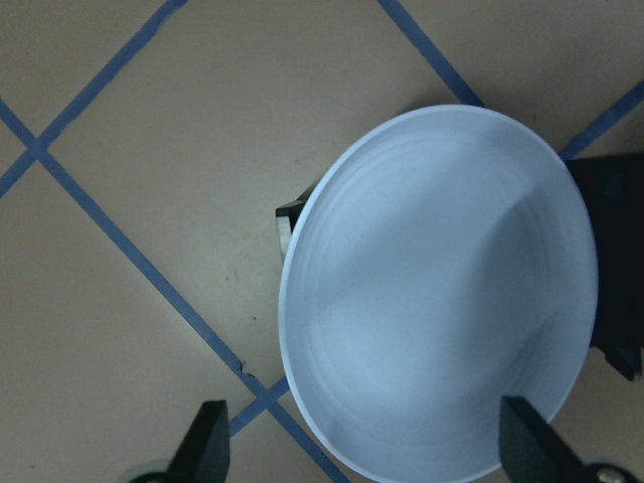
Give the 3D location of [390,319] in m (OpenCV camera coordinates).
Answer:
(0.039, 0.045, 0.274)

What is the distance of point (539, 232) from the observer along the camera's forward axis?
0.266 meters

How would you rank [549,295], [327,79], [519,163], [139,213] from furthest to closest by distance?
[139,213] > [327,79] > [549,295] > [519,163]

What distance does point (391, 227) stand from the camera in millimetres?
260

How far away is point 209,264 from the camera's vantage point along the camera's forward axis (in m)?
0.322

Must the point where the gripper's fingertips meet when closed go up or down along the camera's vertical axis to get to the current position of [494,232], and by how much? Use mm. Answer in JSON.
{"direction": "up", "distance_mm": 63}

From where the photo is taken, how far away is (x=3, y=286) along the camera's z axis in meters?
0.335

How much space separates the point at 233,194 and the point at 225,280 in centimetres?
5.9

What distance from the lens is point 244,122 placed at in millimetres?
306

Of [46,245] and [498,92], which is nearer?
[498,92]

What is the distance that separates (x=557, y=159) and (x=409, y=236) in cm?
8.7

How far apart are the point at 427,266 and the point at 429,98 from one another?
0.108 meters

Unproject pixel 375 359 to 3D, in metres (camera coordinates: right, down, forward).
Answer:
(0.030, 0.068, 0.271)

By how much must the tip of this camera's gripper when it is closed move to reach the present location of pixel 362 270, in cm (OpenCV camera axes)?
(0.9, -4.2, 10.2)

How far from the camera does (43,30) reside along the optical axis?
0.306 m

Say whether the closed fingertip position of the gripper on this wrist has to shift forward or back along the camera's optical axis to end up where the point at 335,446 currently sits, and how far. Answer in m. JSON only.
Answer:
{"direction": "forward", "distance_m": 0.073}

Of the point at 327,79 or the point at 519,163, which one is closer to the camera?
the point at 519,163

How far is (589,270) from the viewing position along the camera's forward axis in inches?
10.22

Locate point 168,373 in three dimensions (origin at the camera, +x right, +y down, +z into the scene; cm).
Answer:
(-11.2, 9.4, 33.6)

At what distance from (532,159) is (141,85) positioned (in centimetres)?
24.6

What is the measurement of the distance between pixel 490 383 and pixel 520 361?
0.023 metres

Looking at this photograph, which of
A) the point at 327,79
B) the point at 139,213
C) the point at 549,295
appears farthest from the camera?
the point at 139,213

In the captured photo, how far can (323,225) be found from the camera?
237 mm

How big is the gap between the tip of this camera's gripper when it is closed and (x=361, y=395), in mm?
108

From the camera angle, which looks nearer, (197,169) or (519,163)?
(519,163)

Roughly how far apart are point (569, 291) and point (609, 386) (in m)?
0.098

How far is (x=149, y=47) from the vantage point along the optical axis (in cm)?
30.3
